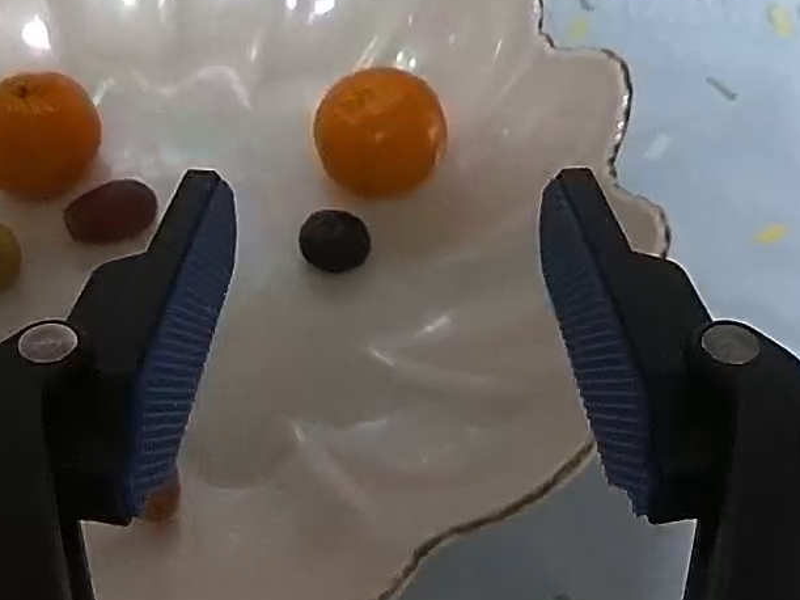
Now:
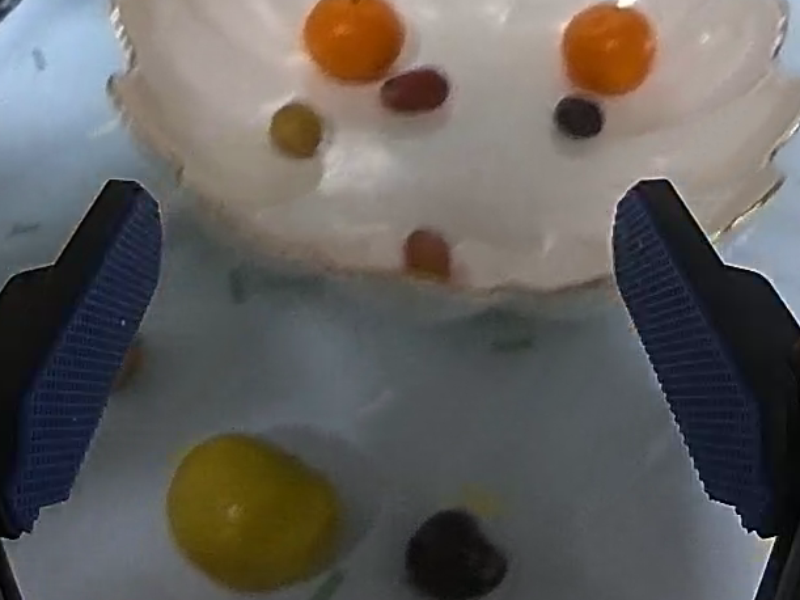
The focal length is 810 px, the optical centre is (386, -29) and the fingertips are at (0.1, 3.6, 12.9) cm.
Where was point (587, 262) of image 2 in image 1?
[339, 483]
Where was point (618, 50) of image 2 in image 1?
[390, 142]
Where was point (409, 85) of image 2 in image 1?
[102, 205]
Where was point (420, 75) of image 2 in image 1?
[118, 188]
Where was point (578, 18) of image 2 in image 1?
[335, 95]
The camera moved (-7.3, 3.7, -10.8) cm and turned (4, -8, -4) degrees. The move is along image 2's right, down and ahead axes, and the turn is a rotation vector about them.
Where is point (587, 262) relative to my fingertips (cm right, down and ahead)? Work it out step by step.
Match in image 1: (339, 483)
Lens distortion: too large to triangulate
Depth ≈ 26.9 cm
Right of the camera ≈ 7.1 cm
Down from the camera ≈ 10.4 cm
Offset = (right, down, depth) − fingertips = (7.1, 10.4, 26.9) − (0.1, 3.6, 12.9) = (7.0, 6.8, 14.0) cm
Between the fingers? no
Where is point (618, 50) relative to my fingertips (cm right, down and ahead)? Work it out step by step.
Match in image 1: (390, 142)
Lens distortion: small
Corrected for the turn = (390, 142) rotated by (-4, 8, 4) degrees = (491, 208)
Parallax in y = 208 − 50 = 158 px
Pixels from centre = 208 − (-29) = 237 px
Depth = (focal length × move down − pixels from centre × move ahead) / parallax = (810 × 3.7 − 237 × (-10.8)) / 158 = (2997 − (-2559.6)) / 158 = 5556.6 / 158 = 35.2 cm
Right of the camera ≈ 10.4 cm
Down from the camera ≈ 3.5 cm
Offset = (right, down, depth) − fingertips = (10.4, 3.5, 35.2) − (0.1, 3.6, 12.9) = (10.3, -0.1, 22.3) cm
Between the fingers? no
